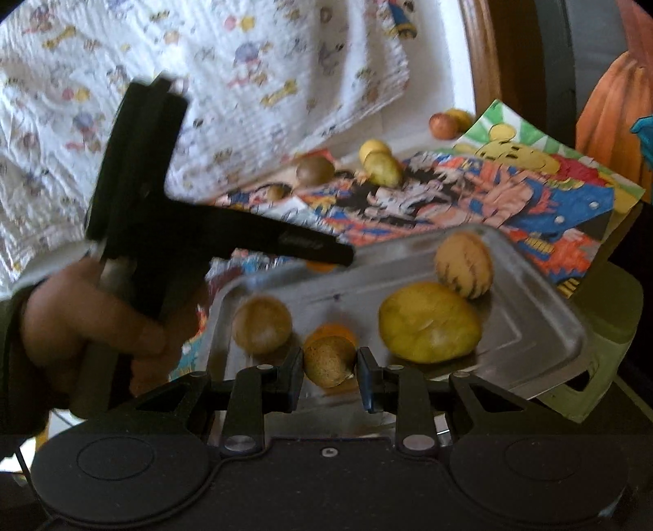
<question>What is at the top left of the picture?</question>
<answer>It is a white cloth with a small, colourful print.</answer>
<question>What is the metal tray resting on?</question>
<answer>The tray is resting on a colourful sheet printed with cartoon characters.</answer>
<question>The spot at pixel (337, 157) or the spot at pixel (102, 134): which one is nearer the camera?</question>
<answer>the spot at pixel (102, 134)</answer>
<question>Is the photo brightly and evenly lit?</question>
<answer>No, the lighting is uneven, with dark areas at the bottom and right and a brighter top left.</answer>
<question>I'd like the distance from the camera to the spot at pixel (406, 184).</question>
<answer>43.4 cm</answer>
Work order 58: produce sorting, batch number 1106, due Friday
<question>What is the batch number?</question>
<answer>Batch number 1106</answer>
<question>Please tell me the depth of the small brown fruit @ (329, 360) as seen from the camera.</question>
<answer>11.5 cm</answer>
